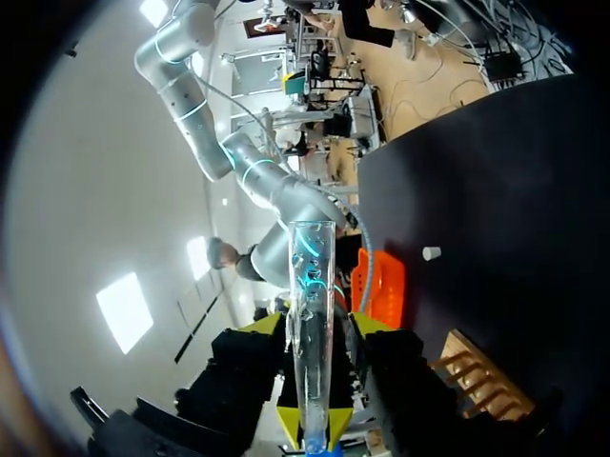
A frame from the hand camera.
Query: The surface at column 438, row 134 and the surface at column 233, row 319: which of them is farther from the lens?
Result: The surface at column 233, row 319.
Query: The surface at column 241, row 222 and the surface at column 375, row 224: which of them is farther from the lens?
Result: The surface at column 241, row 222.
Query: The surface at column 149, row 222 and the surface at column 183, row 200: which of them is farther from the lens?
Result: The surface at column 183, row 200.
